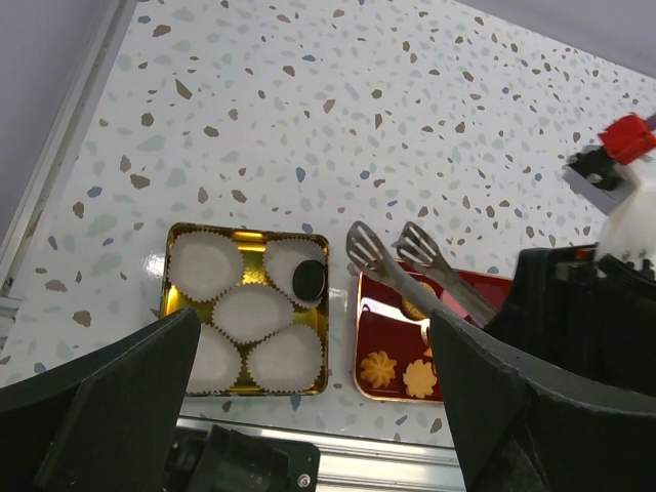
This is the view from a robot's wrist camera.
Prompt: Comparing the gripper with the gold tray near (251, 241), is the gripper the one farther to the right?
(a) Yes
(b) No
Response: a

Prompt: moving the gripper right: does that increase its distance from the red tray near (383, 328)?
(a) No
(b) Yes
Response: a

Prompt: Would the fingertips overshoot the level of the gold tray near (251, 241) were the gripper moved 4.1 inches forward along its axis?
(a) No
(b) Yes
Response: a

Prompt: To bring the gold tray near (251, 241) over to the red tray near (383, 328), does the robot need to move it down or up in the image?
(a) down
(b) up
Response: a

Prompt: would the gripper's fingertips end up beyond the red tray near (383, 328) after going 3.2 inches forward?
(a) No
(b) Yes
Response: a

